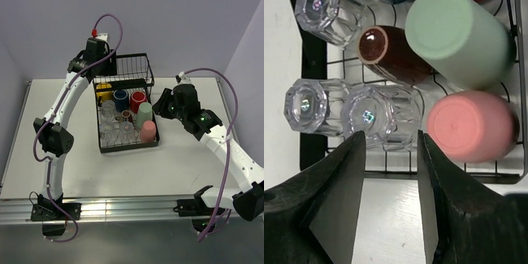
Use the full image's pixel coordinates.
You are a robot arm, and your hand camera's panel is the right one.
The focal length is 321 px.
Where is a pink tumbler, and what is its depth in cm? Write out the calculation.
Pixel: (468, 125)
Endpoints: (472, 90), (472, 162)
Size in pixels = 162 - 90 = 72 px
True size ≈ 6.3 cm
Depth = focal length * true size / size in pixels = 321 * 6.3 / 72 = 28.1 cm
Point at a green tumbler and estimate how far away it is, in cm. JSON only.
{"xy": [455, 38], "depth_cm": 24.9}
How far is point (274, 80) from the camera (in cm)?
57.0
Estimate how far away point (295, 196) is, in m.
0.076
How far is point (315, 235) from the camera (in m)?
0.073
